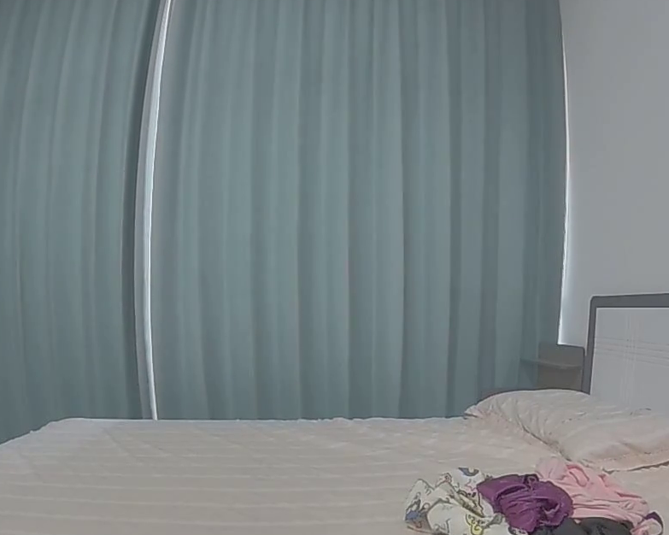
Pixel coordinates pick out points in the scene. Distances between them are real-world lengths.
Find the distance between point 425,251 and point 471,184.
Answer:
Around 0.36 m
Length of the straight line joining point 124,385 and point 13,312?
Answer:
Around 0.66 m
how far away is point 224,326 from point 173,366
Answer:
Around 0.28 m
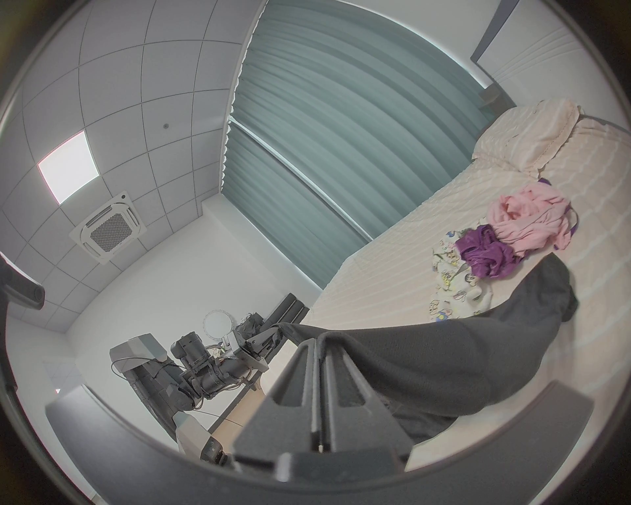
Find the distance between point 198,245 and point 325,232.
Answer:
Around 2.37 m
Length of the straight line joining point 274,206 and point 408,115?
Answer:
Around 2.04 m
how far away is point 335,253 from point 175,178
Answer:
Around 2.62 m
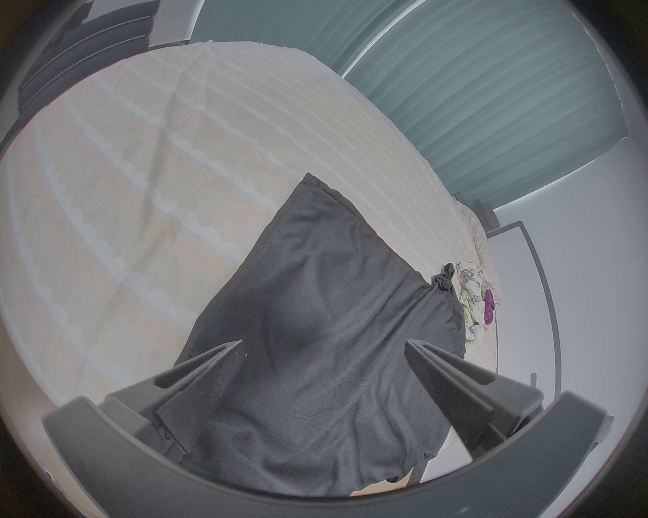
Find the distance between point 400,330 and point 431,171.
Answer:
Around 1.11 m
Length of the straight line joining point 255,267 and point 349,191?
Answer:
Around 0.23 m
how far away is point 220,123 from point 323,336
Answer:
Around 0.33 m
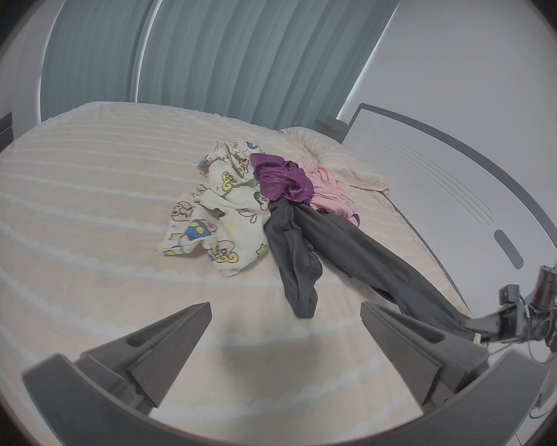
Find the distance between point 229,92 and point 378,353.
Answer:
Around 1.62 m
Length of the straight line joining point 348,365 and point 143,263?
Answer:
Around 0.31 m
how far away is point 272,121 from point 253,195
Answer:
Around 1.34 m
